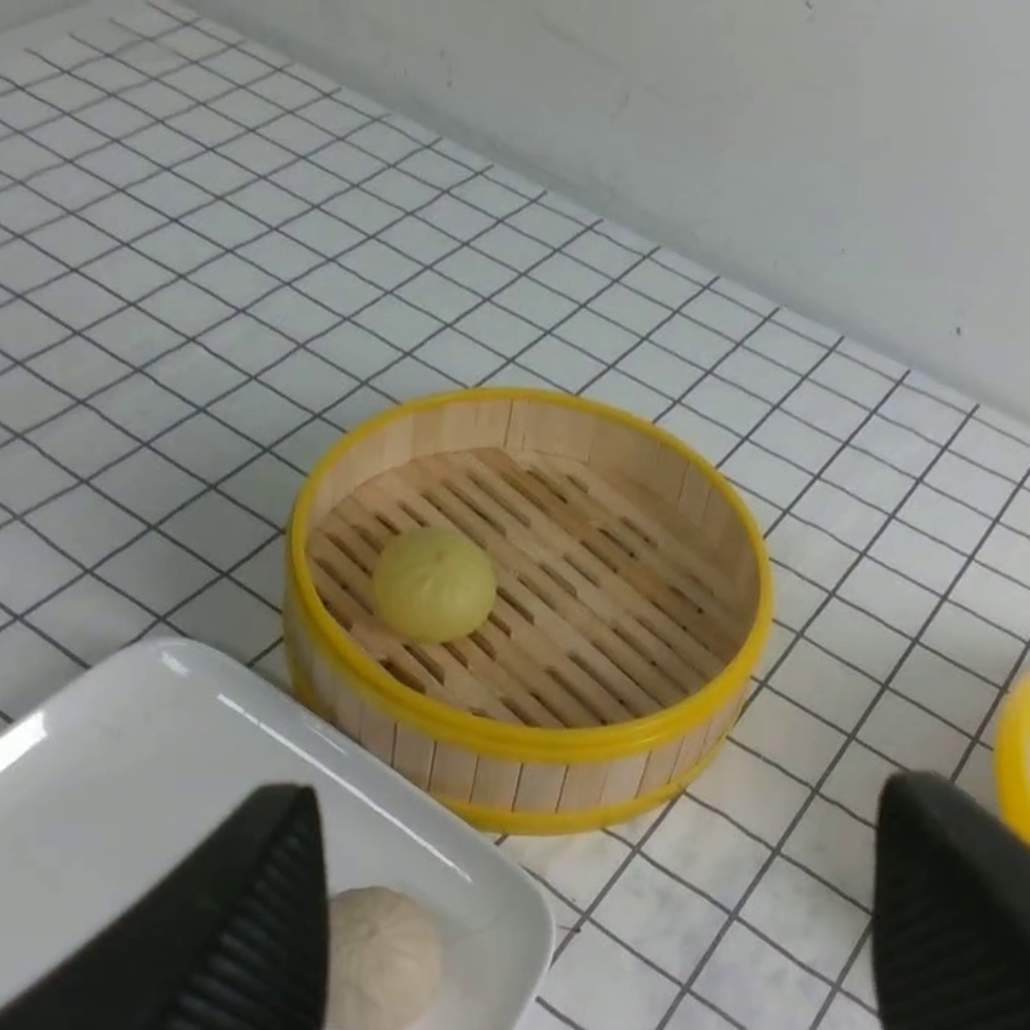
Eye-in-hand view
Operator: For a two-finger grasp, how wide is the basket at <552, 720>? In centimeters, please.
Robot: 22.4 centimeters.
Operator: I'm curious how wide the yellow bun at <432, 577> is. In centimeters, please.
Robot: 5.4 centimeters.
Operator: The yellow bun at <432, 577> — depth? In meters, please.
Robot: 0.571 meters.
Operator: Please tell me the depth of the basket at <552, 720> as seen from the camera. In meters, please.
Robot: 0.564 meters.
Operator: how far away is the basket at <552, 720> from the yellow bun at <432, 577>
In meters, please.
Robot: 0.082 meters.
